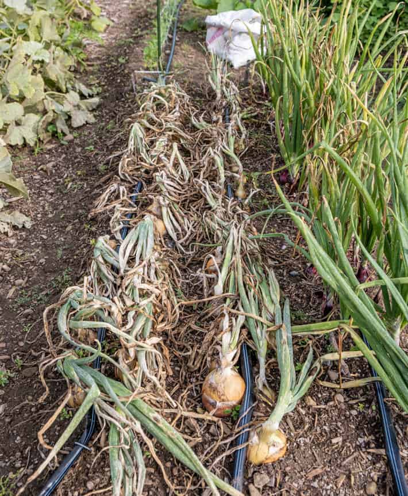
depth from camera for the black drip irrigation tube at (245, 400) Close to 1.63 m.
